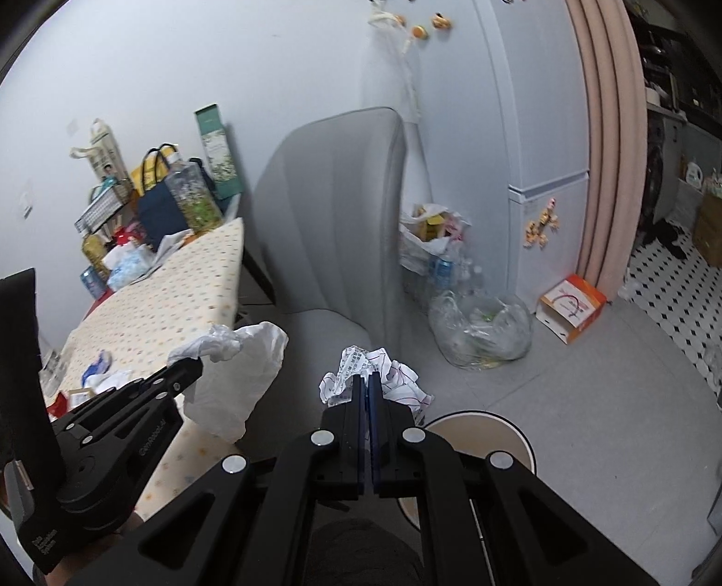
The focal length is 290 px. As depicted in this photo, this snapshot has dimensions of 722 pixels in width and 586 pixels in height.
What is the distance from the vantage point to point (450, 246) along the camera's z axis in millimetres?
1007

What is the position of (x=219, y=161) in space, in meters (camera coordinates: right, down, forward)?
(-0.492, -0.467, 0.836)

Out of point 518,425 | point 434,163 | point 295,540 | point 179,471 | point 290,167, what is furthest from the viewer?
point 434,163

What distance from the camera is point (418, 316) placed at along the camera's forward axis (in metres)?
1.237

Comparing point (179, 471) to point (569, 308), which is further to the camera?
point (569, 308)

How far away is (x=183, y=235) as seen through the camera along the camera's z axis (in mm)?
667

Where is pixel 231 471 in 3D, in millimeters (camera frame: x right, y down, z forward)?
(-34, 47, 59)

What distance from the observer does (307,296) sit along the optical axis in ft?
2.454

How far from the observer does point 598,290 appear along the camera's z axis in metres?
0.916

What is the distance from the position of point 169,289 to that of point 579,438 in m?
1.185

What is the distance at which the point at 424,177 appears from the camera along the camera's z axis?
3.799 ft

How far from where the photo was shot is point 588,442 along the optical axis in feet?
1.966

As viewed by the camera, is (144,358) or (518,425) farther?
(518,425)

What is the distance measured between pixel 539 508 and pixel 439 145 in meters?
1.115

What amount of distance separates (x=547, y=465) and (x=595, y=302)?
2.224 feet

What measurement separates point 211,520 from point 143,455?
0.205ft

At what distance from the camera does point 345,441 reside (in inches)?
3.12
